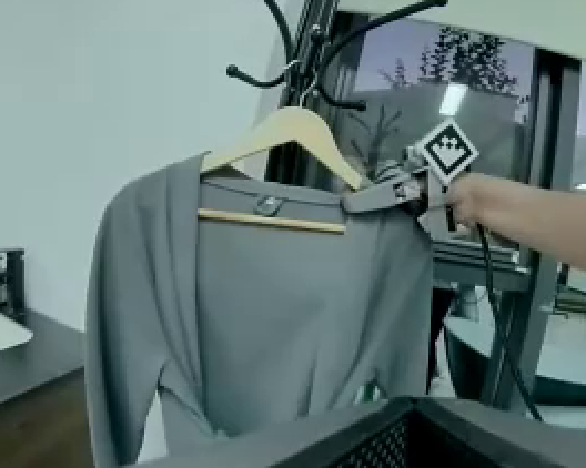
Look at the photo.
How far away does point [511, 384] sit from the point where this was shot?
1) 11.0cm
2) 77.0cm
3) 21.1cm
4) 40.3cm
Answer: 2)
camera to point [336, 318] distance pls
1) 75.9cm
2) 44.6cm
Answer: 2)
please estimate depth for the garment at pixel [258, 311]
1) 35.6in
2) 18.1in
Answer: 2)
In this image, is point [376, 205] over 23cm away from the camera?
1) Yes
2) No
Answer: 1)
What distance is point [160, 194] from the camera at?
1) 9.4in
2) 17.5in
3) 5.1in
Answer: 2)
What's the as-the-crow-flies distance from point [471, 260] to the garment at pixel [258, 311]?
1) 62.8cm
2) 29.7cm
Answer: 1)
